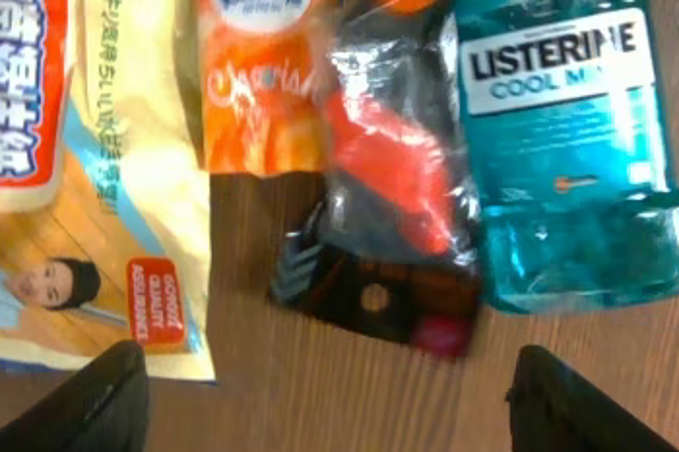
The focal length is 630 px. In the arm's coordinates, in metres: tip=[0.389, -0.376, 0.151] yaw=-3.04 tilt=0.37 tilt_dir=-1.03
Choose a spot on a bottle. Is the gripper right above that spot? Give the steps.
Bottle: at (588, 237)
Going straight down, the gripper lands at: (387, 211)
Offset right in the picture ~ 0.065 m
Offset up in the picture ~ -0.003 m
Picture right, in the arm's axes = (cos(yaw), sin(yaw)) = (cos(-3.04), sin(-3.04)) = (-0.995, -0.101)
Picture up, in the arm's axes = (-sin(yaw), cos(yaw)) = (0.101, -0.995)
Move = offset right * picture right + offset up * picture up = 0.065 * (-0.995, -0.101) + (-0.003) * (0.101, -0.995) = (-0.065, -0.004) m
New position = tip + move = (0.389, -0.376) + (-0.065, -0.004) = (0.324, -0.380) m
Length of the move = sqrt((-0.065)**2 + (-0.004)**2) = 0.065 m
Lined up (within 0.02 m)? 0.065 >= 0.02, so no
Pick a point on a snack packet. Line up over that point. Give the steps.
Snack packet: at (268, 2)
Going straight down, the gripper lands at: (387, 211)
Offset right in the picture ~ -0.043 m
Offset up in the picture ~ 0.073 m
Picture right, in the arm's axes = (cos(yaw), sin(yaw)) = (cos(-3.04), sin(-3.04)) = (-0.995, -0.101)
Picture up, in the arm's axes = (-sin(yaw), cos(yaw)) = (0.101, -0.995)
Move = offset right * picture right + offset up * picture up = -0.043 * (-0.995, -0.101) + 0.073 * (0.101, -0.995) = (0.050, -0.068) m
New position = tip + move = (0.389, -0.376) + (0.050, -0.068) = (0.439, -0.444) m
Length of the move = sqrt(0.050**2 + (-0.068)**2) = 0.084 m
Lined up to begin with (within 0.02 m)? 0.084 >= 0.02, so no
